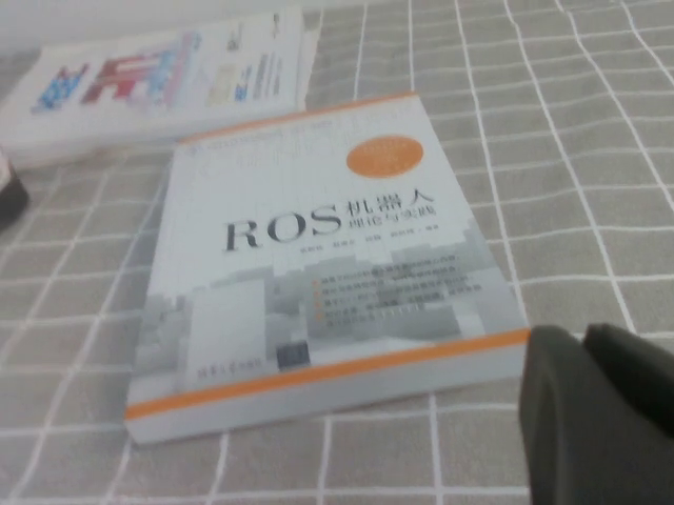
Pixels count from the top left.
<question>If you measured straight from the surface at <601, 375> to the surface at <96, 481> with a ruler, what would you get?</question>
<answer>Roughly 25.9 cm</answer>
<question>Depth of the surface at <236, 40> from the viewer?</question>
<answer>Roughly 64.9 cm</answer>
<question>Which of the two, the surface at <601, 375> or the surface at <241, 268>, is further from the camera?</question>
<answer>The surface at <241, 268></answer>
<question>Estimate how far the surface at <253, 365> lies from the surface at <329, 394> in the physical scene.</question>
<answer>Roughly 3.8 cm</answer>
<question>Give the 3D distance separating the surface at <241, 268> and the surface at <236, 40>.</question>
<answer>Roughly 37.6 cm</answer>
<question>Estimate how far from the lens the surface at <253, 365> is.</question>
<answer>Roughly 29.7 cm</answer>
<question>What depth would a depth sensor at the camera report for the surface at <483, 348>?</question>
<answer>Roughly 28.2 cm</answer>
